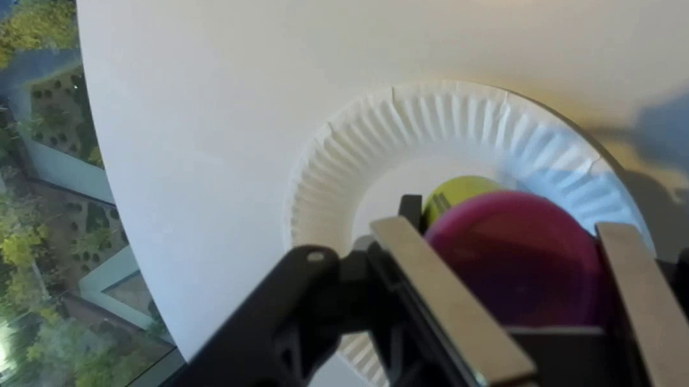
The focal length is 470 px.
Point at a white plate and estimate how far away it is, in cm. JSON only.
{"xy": [427, 132], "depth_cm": 26.5}
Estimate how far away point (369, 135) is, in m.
0.278
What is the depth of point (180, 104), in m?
0.359
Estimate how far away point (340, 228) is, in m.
0.315
